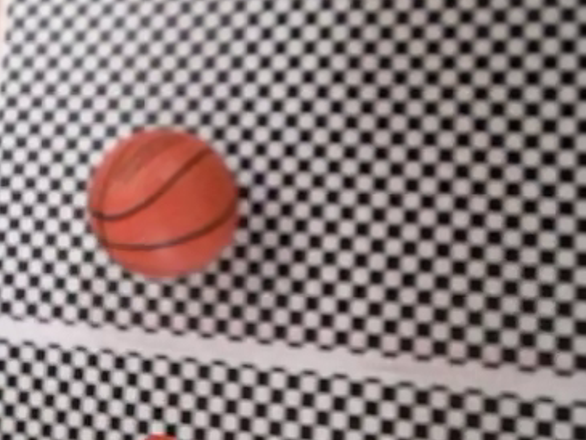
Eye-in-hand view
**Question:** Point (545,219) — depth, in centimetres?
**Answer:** About 24.3 centimetres

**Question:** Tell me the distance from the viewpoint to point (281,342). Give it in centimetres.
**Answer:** About 25.1 centimetres

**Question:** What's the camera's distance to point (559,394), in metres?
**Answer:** About 0.244 metres

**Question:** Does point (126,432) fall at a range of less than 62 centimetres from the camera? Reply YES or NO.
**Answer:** YES

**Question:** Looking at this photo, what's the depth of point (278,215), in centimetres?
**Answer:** About 25.2 centimetres

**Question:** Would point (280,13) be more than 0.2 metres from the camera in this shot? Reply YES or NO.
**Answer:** YES

